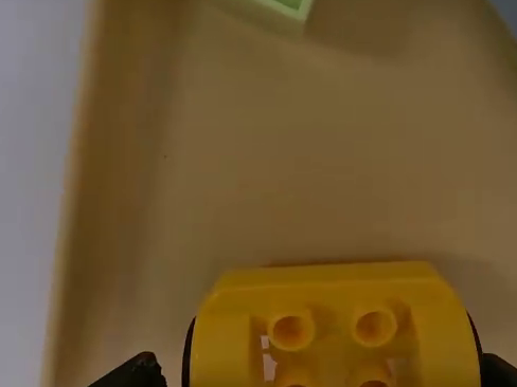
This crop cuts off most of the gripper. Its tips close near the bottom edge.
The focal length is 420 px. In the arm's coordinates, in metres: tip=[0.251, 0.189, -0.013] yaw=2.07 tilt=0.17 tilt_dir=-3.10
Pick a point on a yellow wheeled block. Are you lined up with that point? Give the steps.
Yellow wheeled block: at (332, 365)
Where the gripper would land: (316, 376)
Error right in the image ~ 0.003 m
Error up in the image ~ 0.006 m
Image right, in the arm's axes = (cos(yaw), sin(yaw)) = (cos(2.07), sin(2.07)) = (-0.479, 0.878)
Image up, in the arm's axes = (-sin(yaw), cos(yaw)) = (-0.878, -0.479)
Move = error right * image right + error up * image up = 0.003 * (-0.479, 0.878) + 0.006 * (-0.878, -0.479) = (-0.007, 0.000) m
Target = tip + move = (0.251, 0.189) + (-0.007, 0.000) = (0.244, 0.189) m
Distance to move = sqrt((-0.007)**2 + 0.000**2) = 0.007 m
Lined up (within 0.02 m)? 0.007 < 0.02, so yes
